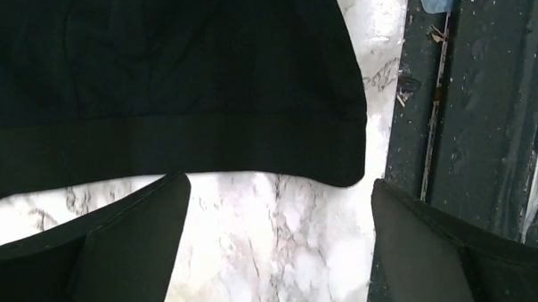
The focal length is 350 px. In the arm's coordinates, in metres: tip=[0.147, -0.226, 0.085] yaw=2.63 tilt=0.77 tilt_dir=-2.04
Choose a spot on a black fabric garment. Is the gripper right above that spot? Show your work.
Black fabric garment: at (165, 48)
Where the gripper would land: (281, 162)
Error right in the picture ≈ -0.067 m
Error up in the picture ≈ 0.069 m
Picture right, in the arm's axes = (cos(yaw), sin(yaw)) = (cos(2.63), sin(2.63)) = (-0.872, 0.490)
Picture up, in the arm's axes = (-sin(yaw), cos(yaw)) = (-0.490, -0.872)
Move = error right × picture right + error up × picture up = -0.067 × (-0.872, 0.490) + 0.069 × (-0.490, -0.872) = (0.025, -0.093) m
Target = tip + move = (0.147, -0.226) + (0.025, -0.093) = (0.172, -0.319) m
Length of the move = √(0.025² + (-0.093)²) = 0.096 m
Lined up (within 0.02 m)? 0.096 ≥ 0.02, so no
